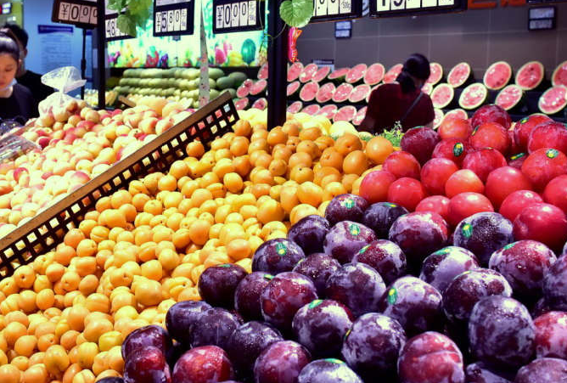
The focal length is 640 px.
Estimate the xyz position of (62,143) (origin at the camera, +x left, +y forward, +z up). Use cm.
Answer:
(108, 304, 24)

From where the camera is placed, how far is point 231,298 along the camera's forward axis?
1399 mm

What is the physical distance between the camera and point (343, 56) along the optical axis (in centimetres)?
748

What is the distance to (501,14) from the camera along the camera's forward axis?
6.11 metres

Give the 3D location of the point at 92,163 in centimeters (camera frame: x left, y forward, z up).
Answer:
(79, 259, 12)

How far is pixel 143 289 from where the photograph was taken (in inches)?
67.7

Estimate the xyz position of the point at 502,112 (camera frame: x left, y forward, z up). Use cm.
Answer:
(-63, 189, 23)

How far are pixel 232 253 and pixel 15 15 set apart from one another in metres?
15.7

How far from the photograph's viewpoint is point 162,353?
1.25 meters

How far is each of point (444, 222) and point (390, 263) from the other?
0.21 metres

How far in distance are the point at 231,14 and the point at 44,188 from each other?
1.04 metres

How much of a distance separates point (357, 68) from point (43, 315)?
5611mm

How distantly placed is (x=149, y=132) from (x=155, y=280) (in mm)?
1055

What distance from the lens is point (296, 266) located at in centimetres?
138

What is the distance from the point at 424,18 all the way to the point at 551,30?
1.30 metres

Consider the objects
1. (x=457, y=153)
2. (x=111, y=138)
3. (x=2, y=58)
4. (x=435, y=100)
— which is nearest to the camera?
(x=457, y=153)

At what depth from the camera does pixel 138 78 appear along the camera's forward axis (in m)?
8.37

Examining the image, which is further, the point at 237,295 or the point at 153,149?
the point at 153,149

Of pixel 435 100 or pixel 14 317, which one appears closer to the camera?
pixel 14 317

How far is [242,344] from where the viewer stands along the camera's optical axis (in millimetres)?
1189

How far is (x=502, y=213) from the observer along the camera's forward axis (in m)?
1.45

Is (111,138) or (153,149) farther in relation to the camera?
(111,138)

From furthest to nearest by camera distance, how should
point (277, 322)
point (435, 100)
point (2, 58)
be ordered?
point (435, 100) → point (2, 58) → point (277, 322)
